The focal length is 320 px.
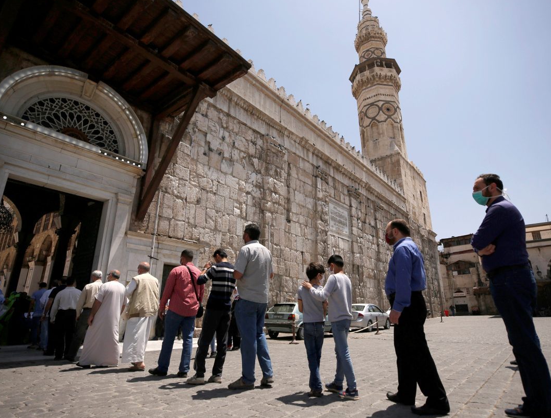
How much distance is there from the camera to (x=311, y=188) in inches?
583

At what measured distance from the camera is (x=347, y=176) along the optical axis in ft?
59.2

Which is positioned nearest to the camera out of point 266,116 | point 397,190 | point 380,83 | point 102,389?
point 102,389

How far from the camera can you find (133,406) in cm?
275

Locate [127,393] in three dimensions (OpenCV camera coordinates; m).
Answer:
(-1.50, 1.87, 3.20)

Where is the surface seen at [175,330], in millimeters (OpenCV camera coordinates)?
(-1335, 1612, 4220)

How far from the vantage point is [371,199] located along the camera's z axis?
20.0m

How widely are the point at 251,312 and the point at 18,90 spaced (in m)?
6.84

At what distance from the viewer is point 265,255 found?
12.5ft

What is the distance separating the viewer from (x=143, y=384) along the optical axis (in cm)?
365

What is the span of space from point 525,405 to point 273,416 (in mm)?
1855

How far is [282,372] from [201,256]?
5439 mm

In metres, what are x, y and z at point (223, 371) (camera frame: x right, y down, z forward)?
(-0.75, 2.34, 4.60)

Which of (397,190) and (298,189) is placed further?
(397,190)

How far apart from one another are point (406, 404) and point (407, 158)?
2705 cm

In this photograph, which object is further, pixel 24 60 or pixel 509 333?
pixel 24 60

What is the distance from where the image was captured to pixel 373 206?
20.0 metres

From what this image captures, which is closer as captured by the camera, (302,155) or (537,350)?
(537,350)

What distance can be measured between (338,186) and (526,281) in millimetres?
14651

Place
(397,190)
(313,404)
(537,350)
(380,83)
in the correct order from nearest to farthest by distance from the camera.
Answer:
(537,350)
(313,404)
(397,190)
(380,83)

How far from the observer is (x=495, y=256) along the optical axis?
103 inches

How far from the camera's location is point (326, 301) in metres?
3.53

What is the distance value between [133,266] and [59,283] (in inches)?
66.3
